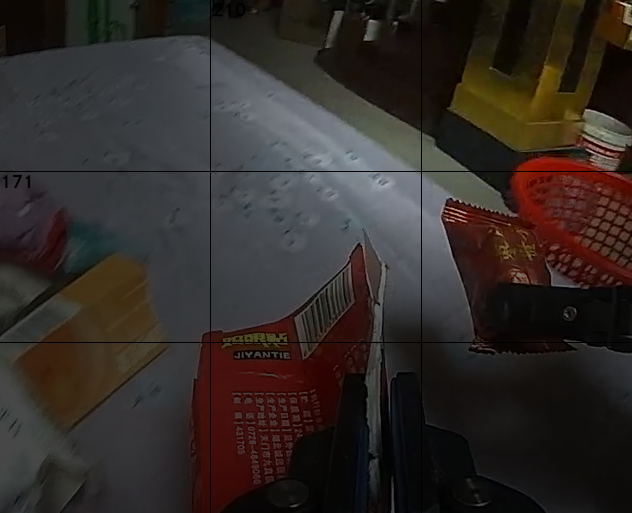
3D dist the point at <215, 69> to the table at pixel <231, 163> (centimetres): 27.7
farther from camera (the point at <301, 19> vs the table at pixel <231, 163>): point at <301, 19>
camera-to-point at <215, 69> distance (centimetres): 66.2
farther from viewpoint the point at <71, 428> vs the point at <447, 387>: point at <447, 387>
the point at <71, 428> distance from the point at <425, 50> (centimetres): 307.0
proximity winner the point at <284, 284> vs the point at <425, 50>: point at <284, 284>
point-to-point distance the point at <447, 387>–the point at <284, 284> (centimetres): 11.9
